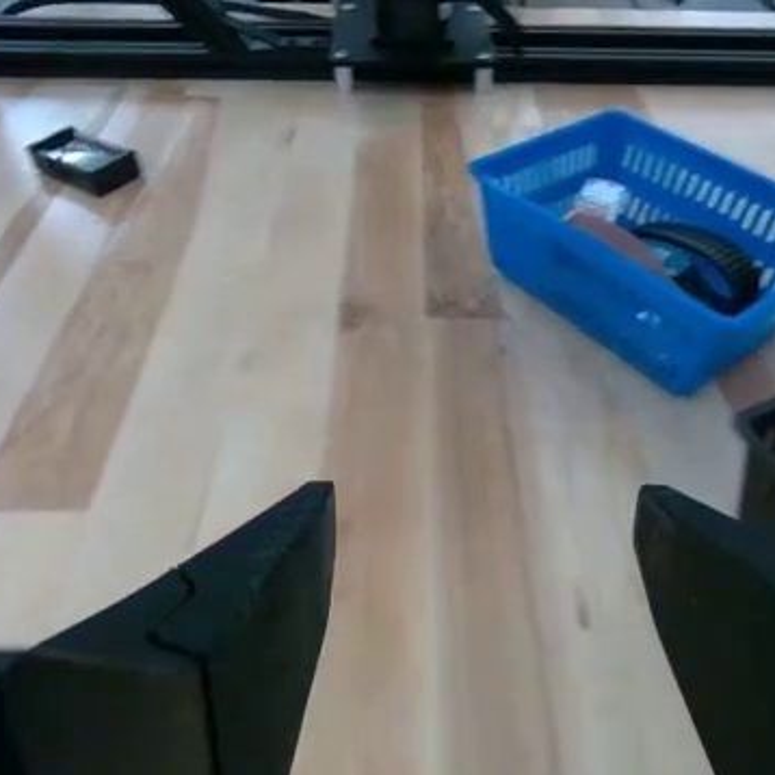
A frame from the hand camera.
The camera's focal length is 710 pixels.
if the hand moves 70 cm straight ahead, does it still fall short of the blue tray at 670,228 nope
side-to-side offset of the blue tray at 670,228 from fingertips 11.5 cm to the right
